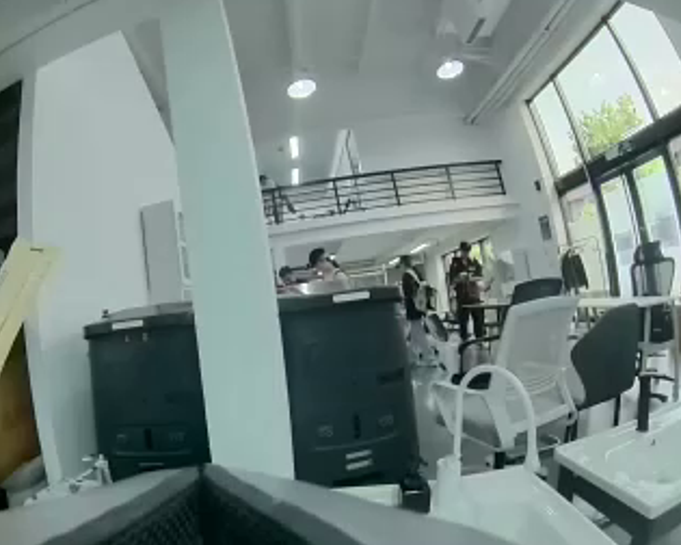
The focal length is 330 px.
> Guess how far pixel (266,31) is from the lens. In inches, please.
167.7 inches or so.
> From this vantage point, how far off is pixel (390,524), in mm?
67 millimetres, roughly.
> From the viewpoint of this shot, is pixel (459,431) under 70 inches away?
Yep.
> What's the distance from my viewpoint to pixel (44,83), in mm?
Somewhere near 1064 millimetres.
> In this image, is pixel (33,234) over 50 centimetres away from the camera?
Yep.
